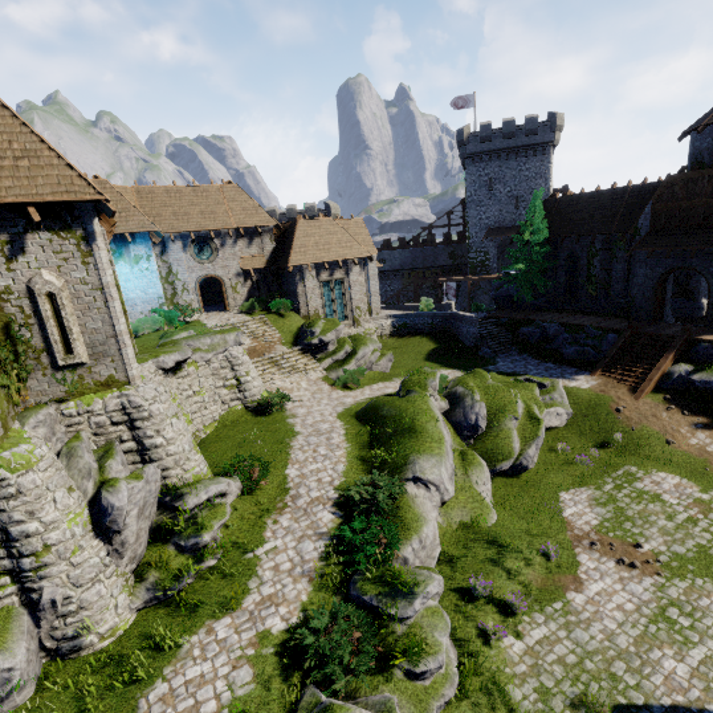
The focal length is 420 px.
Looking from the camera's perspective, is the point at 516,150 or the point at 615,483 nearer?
the point at 615,483

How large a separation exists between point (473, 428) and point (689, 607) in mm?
10041

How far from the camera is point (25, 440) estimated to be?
1065cm

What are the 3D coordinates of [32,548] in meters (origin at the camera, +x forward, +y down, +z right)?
(9.91, 4.42, -7.43)

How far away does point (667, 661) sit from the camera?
10309 millimetres

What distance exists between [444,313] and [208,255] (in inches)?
759

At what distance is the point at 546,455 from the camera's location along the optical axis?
20.5 metres

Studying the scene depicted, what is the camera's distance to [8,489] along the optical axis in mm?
9817

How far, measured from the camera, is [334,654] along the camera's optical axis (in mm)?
9566

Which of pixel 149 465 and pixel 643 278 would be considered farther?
pixel 643 278

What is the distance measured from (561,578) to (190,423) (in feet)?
52.9

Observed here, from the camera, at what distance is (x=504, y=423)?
20.2m

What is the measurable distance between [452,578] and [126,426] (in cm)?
1153

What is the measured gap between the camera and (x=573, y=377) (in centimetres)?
2531

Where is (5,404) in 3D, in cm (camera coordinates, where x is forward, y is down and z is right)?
(1145, 129, -914)

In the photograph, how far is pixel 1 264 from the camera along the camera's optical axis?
12152mm

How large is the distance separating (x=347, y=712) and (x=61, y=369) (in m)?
12.1

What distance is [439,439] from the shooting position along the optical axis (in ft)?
54.3

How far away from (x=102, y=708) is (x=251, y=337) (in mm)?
21851

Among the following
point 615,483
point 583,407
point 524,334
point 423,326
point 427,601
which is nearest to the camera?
point 427,601

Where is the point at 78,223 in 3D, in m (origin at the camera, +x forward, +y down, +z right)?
(12.84, -3.85, -8.04)

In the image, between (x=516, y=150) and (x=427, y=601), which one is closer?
(x=427, y=601)

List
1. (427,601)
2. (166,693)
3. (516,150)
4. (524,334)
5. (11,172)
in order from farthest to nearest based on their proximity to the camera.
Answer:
(516,150) → (524,334) → (11,172) → (427,601) → (166,693)
